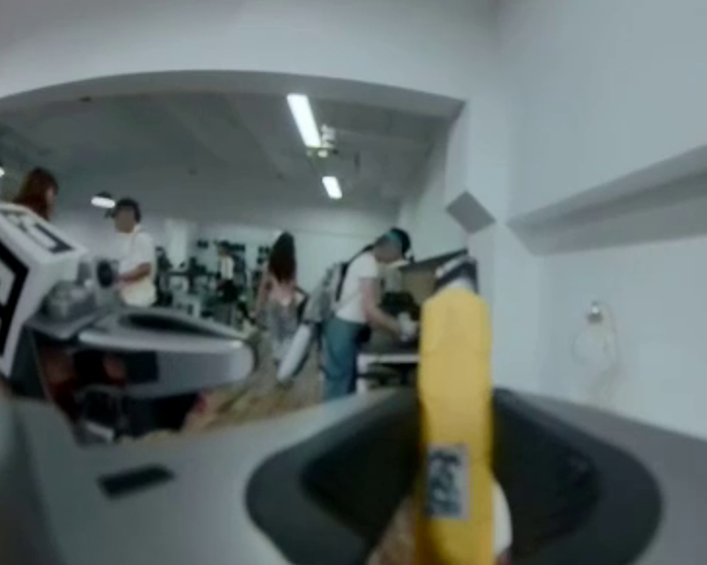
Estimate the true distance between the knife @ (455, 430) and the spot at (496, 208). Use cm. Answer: 123.8 cm
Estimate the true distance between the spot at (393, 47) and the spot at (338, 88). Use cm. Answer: 35.1 cm
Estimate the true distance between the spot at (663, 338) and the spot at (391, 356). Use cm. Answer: 153.8 cm
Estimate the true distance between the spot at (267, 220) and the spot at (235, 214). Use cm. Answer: 70.7 cm
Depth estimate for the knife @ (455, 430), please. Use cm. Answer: 10.4 cm
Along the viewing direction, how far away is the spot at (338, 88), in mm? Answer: 1322 mm
